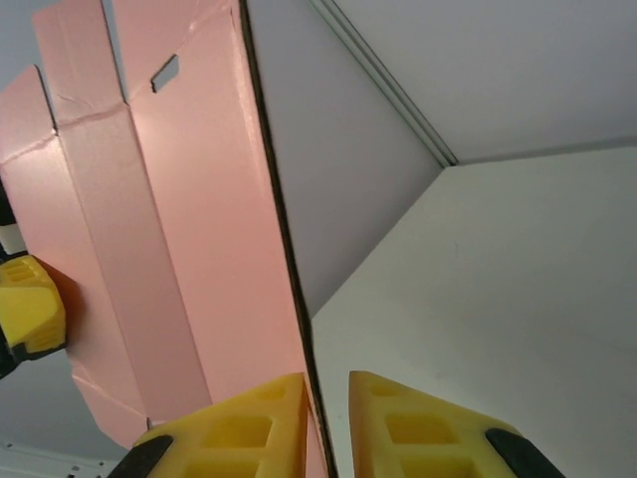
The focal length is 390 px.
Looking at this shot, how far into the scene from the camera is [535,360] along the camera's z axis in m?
0.374

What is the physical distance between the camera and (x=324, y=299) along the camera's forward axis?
79.6 cm

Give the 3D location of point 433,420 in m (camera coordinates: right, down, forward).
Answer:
(0.021, 0.033, 0.071)

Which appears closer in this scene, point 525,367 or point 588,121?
point 525,367

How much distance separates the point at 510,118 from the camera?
24.51 inches

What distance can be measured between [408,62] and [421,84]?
0.047 metres

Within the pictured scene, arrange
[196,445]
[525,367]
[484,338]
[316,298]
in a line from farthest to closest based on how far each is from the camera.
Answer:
[316,298] > [484,338] > [525,367] > [196,445]

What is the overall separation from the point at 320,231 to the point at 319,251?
40mm

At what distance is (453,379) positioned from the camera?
1.402 ft

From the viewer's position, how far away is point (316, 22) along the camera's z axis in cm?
72.0

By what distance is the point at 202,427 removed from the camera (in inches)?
2.64

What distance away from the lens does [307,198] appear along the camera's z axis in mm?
757

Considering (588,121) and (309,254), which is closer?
(588,121)

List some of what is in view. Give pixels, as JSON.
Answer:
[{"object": "card", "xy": [190, 229]}]

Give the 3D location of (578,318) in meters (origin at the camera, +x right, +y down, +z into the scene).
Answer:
(0.250, 0.077, 0.374)

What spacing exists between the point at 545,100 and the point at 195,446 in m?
0.639

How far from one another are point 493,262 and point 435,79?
35.1cm

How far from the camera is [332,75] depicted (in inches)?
29.30
